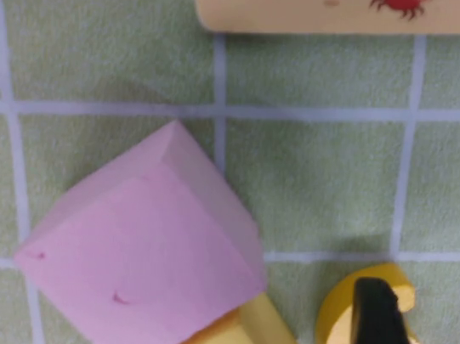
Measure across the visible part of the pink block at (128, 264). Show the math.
Real size ≈ 4.6 cm
Opposite edges: (60, 310), (234, 195)
Apparent size = √((234 - 60)² + (310 - 195)²) = 209 px
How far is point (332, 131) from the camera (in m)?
0.13
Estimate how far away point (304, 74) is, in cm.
12.7
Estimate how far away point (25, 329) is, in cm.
14.3
